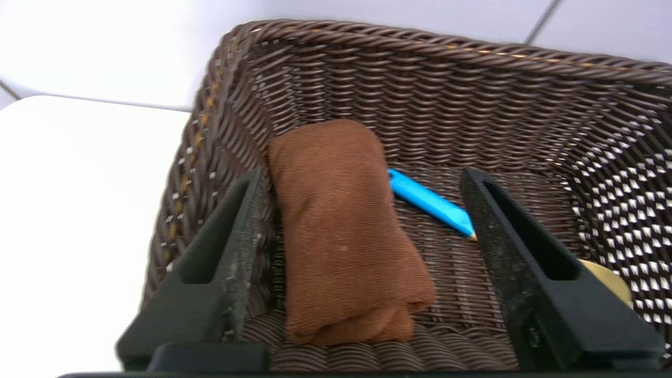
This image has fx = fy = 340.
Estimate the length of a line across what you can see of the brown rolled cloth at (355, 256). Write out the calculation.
Actual span ~ 13.4 cm
Opposite edges: (342, 119), (363, 341)
Apparent span = sqrt((363 - 342)**2 + (341 - 119)**2) = 223 px
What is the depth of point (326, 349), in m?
0.166
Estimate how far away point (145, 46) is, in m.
0.239
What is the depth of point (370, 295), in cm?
17.1
